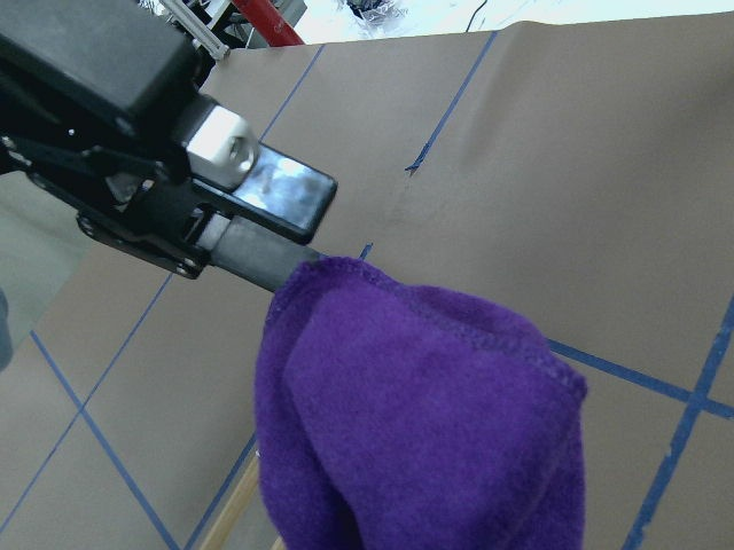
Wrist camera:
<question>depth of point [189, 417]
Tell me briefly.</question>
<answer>Looking through the camera, point [189, 417] is about 73.2 cm away.</answer>
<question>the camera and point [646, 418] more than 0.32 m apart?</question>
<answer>Yes</answer>
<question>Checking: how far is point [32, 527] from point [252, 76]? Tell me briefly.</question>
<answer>The distance separating point [32, 527] and point [252, 76] is roughly 93.0 cm.</answer>
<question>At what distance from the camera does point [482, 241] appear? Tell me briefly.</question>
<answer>Point [482, 241] has a depth from the camera of 59.0 cm.</answer>
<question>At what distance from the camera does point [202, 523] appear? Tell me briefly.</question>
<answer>The distance between the lens and point [202, 523] is 62.8 cm.</answer>
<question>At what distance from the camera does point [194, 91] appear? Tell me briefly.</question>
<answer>Looking through the camera, point [194, 91] is about 19.2 cm away.</answer>
